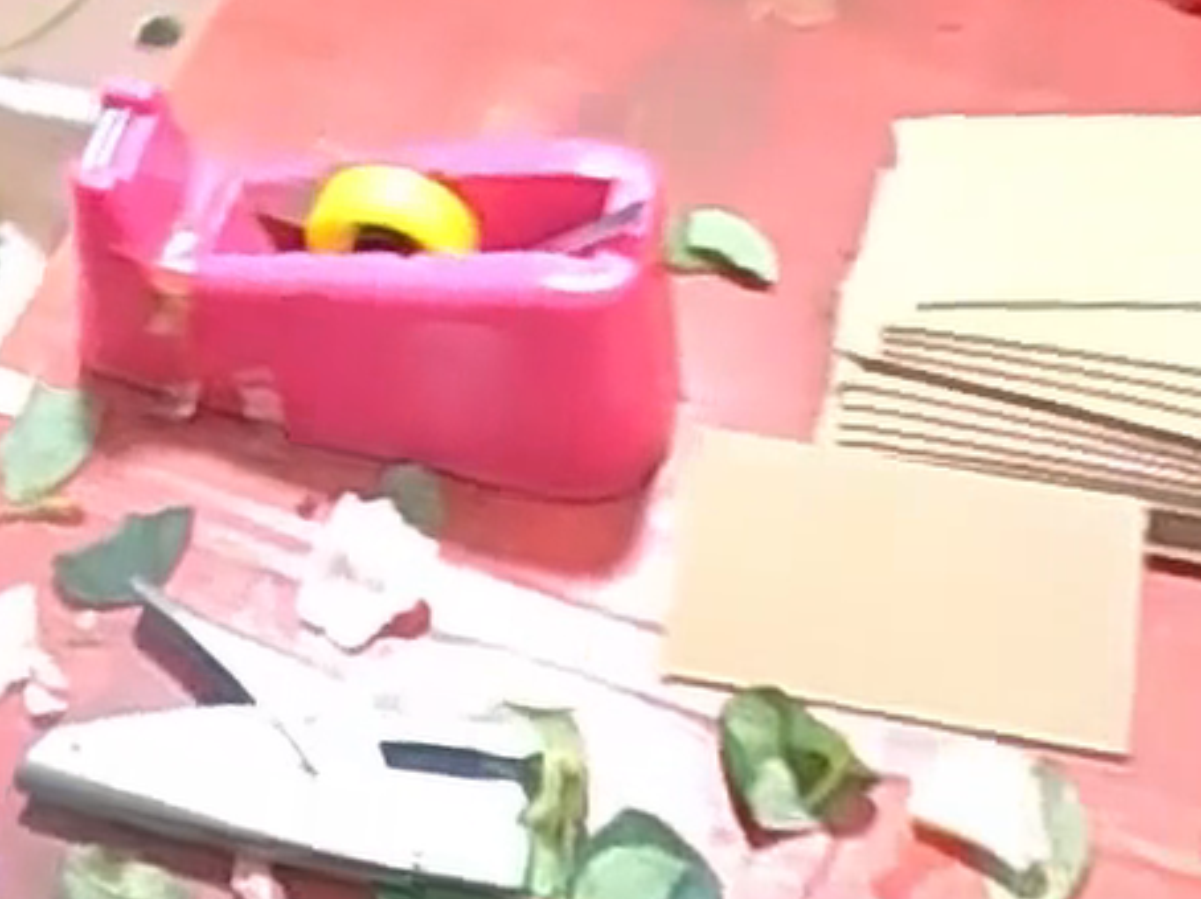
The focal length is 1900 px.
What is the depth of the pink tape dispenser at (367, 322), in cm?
63.5
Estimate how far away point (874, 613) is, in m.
0.600
